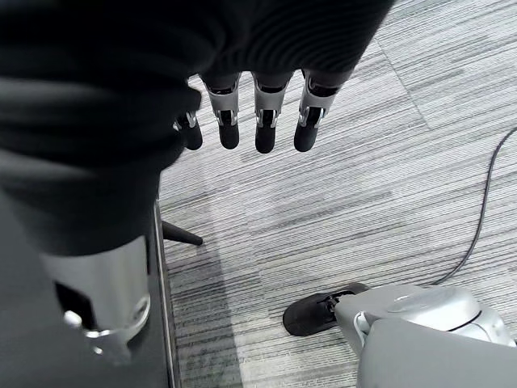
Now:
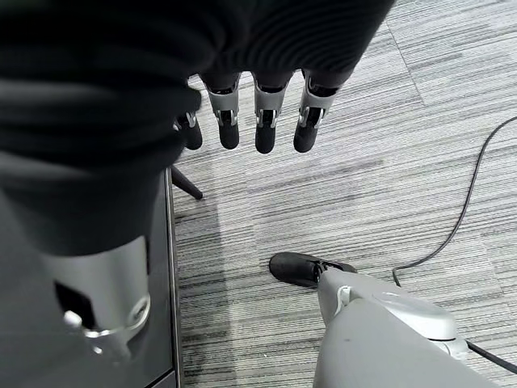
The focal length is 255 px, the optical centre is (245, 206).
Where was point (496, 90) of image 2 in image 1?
[505, 106]
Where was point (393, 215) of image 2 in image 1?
[409, 252]
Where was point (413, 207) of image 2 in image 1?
[430, 242]
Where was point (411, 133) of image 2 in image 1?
[419, 160]
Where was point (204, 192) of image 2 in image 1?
[204, 237]
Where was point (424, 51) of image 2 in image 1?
[422, 70]
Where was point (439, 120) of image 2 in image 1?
[447, 143]
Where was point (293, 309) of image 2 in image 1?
[310, 367]
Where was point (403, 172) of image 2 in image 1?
[415, 204]
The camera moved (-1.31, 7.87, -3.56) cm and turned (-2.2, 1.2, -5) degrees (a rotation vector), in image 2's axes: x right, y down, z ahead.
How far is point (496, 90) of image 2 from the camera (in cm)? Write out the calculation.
In image 1: (505, 106)
Lens distortion: small
With the camera's turn undone = (505, 106) rotated by (2.2, -1.2, 5) degrees = (506, 120)
Shift in y = 120 - 90 = 30 px
Pixels from centre = 120 - 206 = -86 px
Depth = (focal length · move down - pixels from centre · move ahead) / shift = (255 · 7.87 - (-86) · (-3.56)) / 30 = (2006.85 - 306.16) / 30 = 1700.69 / 30 = 56.7 cm
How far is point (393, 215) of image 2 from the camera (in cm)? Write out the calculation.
In image 1: (409, 252)
Lens distortion: small
With the camera's turn undone = (409, 252) rotated by (2.2, -1.2, 5) degrees = (396, 255)
Shift in y = 255 - 215 = 40 px
Pixels from centre = 255 - 206 = 49 px
Depth = (focal length · move down - pixels from centre · move ahead) / shift = (255 · 7.87 - 49 · (-3.56)) / 40 = (2006.85 - (-174.44)) / 40 = 2181.29 / 40 = 54.5 cm
